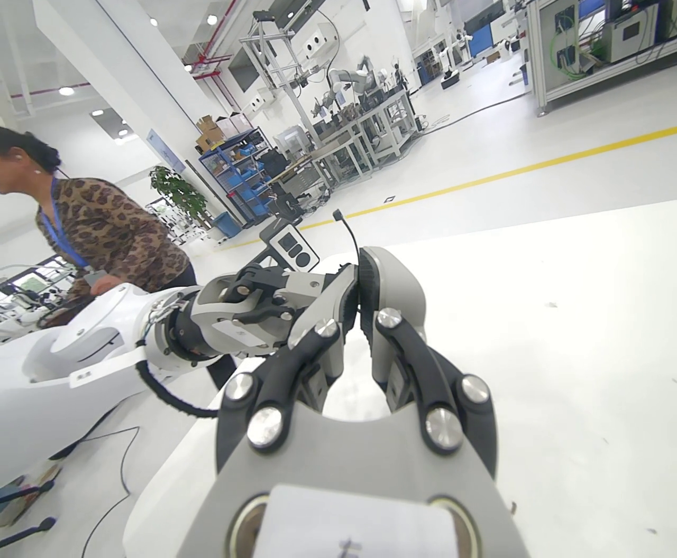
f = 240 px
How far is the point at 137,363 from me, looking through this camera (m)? About 0.17 meters.
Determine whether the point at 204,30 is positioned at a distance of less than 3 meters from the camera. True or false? False.
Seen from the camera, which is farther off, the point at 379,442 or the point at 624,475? The point at 624,475.
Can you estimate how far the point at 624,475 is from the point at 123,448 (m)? About 2.54 meters.
